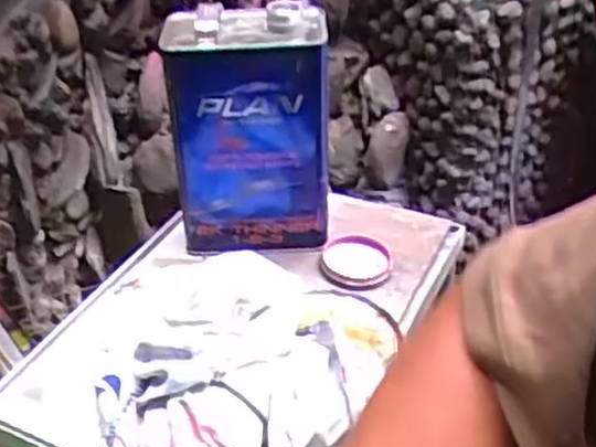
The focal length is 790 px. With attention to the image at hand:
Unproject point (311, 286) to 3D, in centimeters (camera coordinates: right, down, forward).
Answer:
(1.5, 6.7, 84.0)

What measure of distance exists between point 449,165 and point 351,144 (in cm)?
23.4

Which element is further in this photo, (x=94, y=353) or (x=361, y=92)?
(x=361, y=92)

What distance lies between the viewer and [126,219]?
6.120 feet

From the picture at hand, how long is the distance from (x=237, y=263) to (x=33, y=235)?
1060mm

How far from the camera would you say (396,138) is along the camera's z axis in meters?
1.807

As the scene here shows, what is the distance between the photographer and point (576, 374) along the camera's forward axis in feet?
1.027

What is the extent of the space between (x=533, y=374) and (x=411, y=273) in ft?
1.778

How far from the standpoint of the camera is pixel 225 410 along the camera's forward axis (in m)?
0.640

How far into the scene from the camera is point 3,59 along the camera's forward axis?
1.562m

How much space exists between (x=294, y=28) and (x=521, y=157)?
120.4 centimetres

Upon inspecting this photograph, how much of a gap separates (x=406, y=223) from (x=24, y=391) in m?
0.469

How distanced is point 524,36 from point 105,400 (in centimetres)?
122.1

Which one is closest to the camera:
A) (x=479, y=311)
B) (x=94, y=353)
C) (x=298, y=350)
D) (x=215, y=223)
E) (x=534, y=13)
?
(x=479, y=311)

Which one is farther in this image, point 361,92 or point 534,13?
point 361,92

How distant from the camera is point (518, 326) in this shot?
33.9cm

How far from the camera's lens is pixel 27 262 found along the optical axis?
176.6 centimetres

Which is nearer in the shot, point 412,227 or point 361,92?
point 412,227

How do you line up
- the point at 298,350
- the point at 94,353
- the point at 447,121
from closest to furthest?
the point at 298,350
the point at 94,353
the point at 447,121

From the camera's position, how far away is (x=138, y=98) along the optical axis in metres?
1.882

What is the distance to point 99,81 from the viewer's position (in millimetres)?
1796

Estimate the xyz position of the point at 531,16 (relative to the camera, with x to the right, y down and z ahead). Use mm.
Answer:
(453, -403, 1566)

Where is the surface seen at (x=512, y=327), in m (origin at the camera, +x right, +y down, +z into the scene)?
(0.092, 0.044, 0.341)
